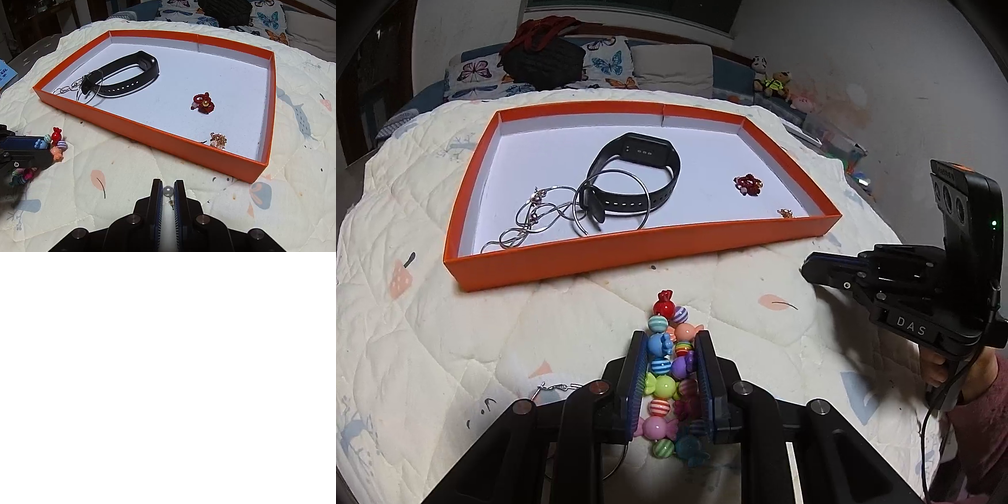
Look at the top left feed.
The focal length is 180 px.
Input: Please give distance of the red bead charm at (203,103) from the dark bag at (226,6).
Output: 1.487 meters
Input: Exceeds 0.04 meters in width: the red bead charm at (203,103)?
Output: no
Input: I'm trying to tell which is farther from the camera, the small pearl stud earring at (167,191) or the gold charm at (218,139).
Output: the gold charm
